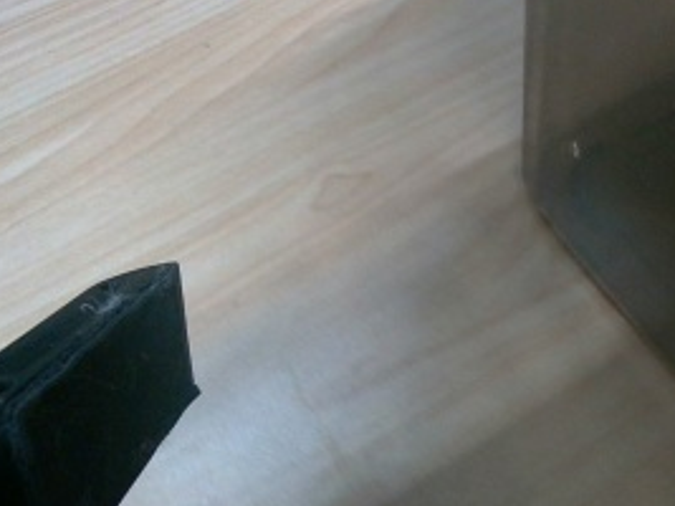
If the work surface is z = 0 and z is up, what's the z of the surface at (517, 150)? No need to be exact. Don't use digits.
Zero centimetres.

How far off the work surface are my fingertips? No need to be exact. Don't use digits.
Four centimetres.

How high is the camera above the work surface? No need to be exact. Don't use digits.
Fourteen centimetres.

